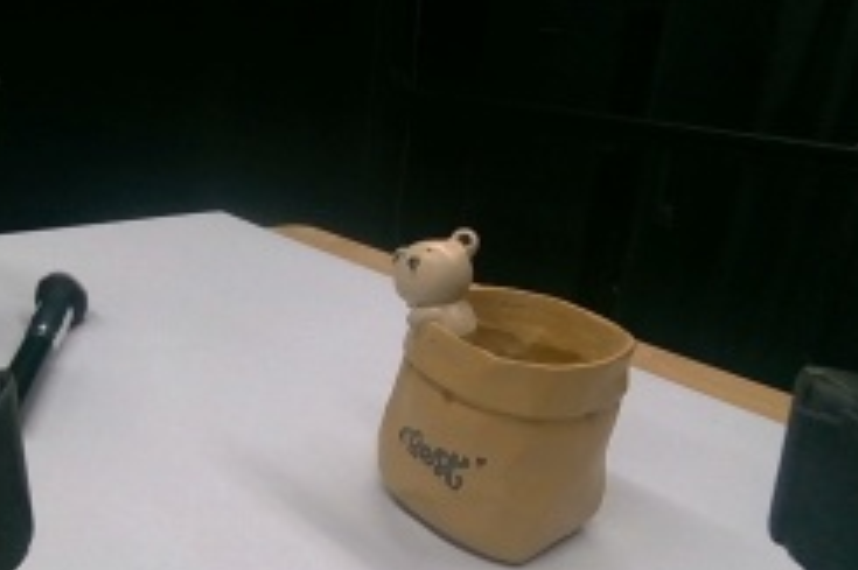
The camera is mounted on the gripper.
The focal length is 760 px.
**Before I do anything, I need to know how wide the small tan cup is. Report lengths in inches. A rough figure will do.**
3in

